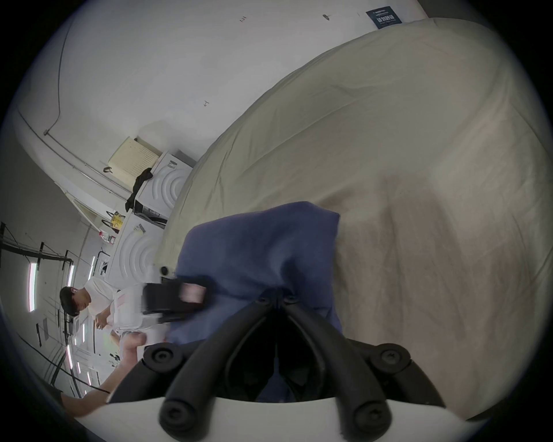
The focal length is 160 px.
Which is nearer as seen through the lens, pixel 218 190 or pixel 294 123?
pixel 294 123

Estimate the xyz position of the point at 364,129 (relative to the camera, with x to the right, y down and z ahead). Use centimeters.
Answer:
(9.4, -9.9, 14.1)

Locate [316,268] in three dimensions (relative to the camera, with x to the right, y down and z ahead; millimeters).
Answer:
(27, 31, 103)

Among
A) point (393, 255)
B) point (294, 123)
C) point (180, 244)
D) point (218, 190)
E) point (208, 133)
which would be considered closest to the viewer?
point (393, 255)

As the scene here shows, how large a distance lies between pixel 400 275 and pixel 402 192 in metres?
0.059

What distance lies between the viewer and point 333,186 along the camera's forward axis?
14.3 centimetres

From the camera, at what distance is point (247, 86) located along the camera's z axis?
0.805 meters

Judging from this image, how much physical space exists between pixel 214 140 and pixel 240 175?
1.187m

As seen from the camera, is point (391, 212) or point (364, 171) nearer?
point (391, 212)

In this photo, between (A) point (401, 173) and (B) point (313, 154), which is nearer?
(A) point (401, 173)

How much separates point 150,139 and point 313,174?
185.7cm

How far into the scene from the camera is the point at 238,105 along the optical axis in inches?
36.76

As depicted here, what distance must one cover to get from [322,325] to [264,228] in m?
0.078

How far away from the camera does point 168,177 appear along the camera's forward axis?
1173 mm

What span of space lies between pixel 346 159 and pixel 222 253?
14.7 centimetres

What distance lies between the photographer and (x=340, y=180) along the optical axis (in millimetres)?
140

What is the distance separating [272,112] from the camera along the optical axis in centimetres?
39.3

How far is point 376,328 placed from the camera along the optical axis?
0.239 ft

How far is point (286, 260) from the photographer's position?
0.359 feet

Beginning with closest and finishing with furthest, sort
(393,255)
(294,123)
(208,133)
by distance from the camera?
(393,255)
(294,123)
(208,133)

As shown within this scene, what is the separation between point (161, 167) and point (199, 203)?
1.081 m

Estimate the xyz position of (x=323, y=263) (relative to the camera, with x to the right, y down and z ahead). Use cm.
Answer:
(3.1, 2.8, 10.3)

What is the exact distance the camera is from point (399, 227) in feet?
0.291
